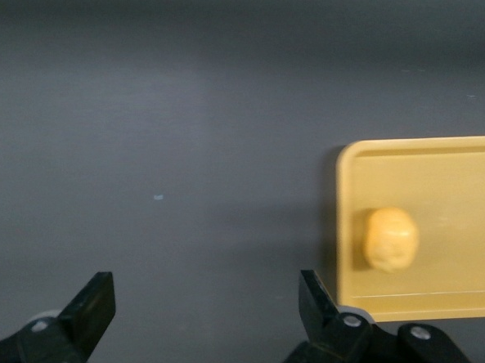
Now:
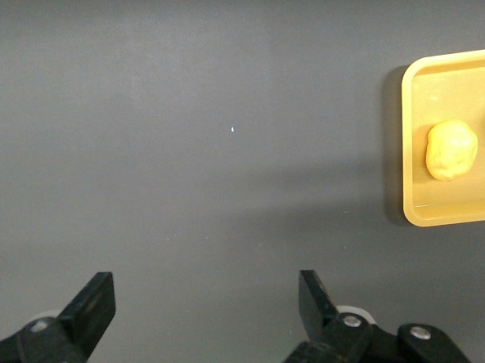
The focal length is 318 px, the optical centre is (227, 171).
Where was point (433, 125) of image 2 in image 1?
[373, 210]
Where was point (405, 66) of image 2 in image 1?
[345, 146]
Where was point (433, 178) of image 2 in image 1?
[374, 268]
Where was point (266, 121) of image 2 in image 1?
[195, 191]
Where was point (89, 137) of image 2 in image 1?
[0, 191]
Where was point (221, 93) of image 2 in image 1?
[149, 157]
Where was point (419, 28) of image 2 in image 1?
[359, 109]
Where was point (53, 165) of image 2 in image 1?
out of view
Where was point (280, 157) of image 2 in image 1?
[208, 231]
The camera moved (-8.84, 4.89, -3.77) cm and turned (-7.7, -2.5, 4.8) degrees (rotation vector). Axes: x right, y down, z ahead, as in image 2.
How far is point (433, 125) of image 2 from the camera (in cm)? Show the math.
Same point in image 1: (373, 210)
Lens distortion: small
Corrected for the turn = (373, 210) rotated by (7.7, 2.5, -4.8) degrees = (390, 154)
Disparity in x = 390 - 433 = -43 px
Pixels from centre = 390 - 227 = 163 px
Depth = (focal length × move right - pixels from centre × move ahead) / disparity = (318 × (-8.84) - 163 × (-3.77)) / (-43) = (-2811.12 - (-614.51)) / (-43) = -2196.61 / (-43) = 51.1 cm
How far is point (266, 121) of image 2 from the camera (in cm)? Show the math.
Same point in image 1: (195, 191)
Lens distortion: small
Corrected for the turn = (195, 191) rotated by (7.7, 2.5, -4.8) degrees = (209, 150)
Disparity in x = 209 - 266 = -57 px
Pixels from centre = 209 - 227 = -18 px
Depth = (focal length × move right - pixels from centre × move ahead) / disparity = (318 × (-8.84) - (-18) × (-3.77)) / (-57) = (-2811.12 - 67.86) / (-57) = -2878.98 / (-57) = 50.5 cm
